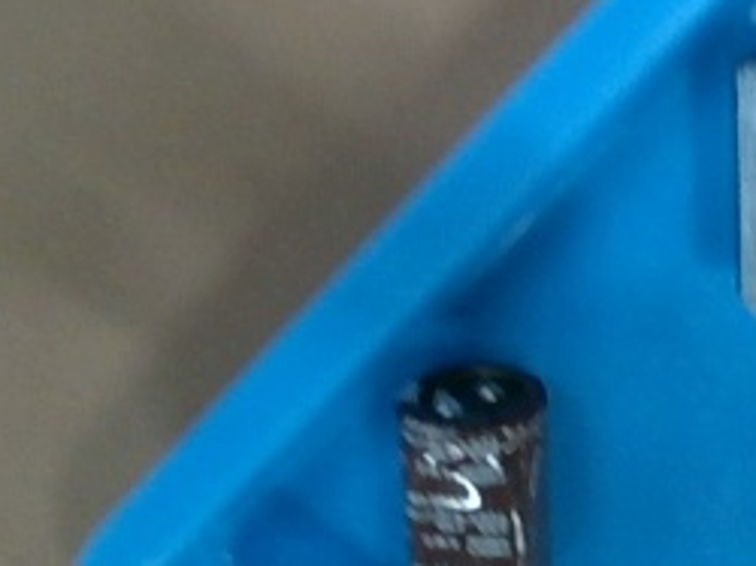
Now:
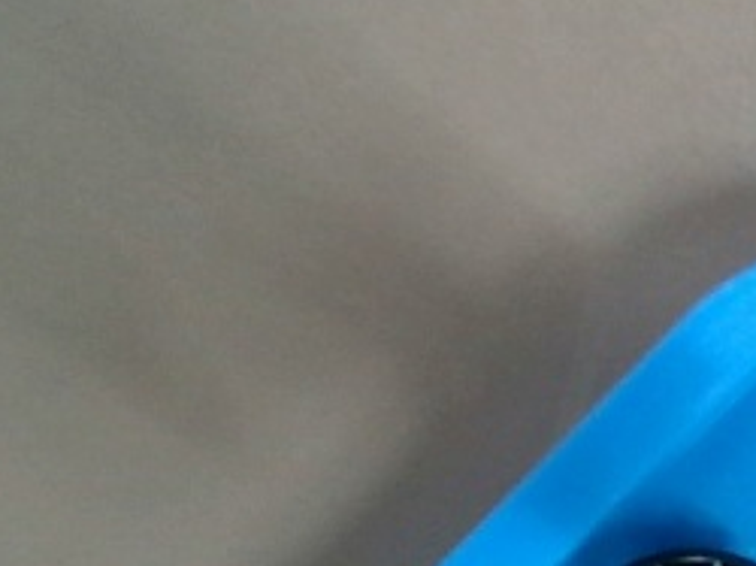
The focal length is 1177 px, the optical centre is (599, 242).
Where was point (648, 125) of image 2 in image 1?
out of view
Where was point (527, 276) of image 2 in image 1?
out of view
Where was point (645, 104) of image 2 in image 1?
out of view
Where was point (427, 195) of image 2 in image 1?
out of view
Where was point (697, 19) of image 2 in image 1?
out of view
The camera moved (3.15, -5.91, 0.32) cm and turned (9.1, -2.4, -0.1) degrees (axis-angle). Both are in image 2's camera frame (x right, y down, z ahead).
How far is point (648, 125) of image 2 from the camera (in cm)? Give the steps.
Match in image 1: out of view, so can't triangulate
Estimated depth ~ 20.7 cm
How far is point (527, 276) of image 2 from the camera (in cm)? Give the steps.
Match in image 1: out of view, so can't triangulate
Estimated depth ~ 21.2 cm
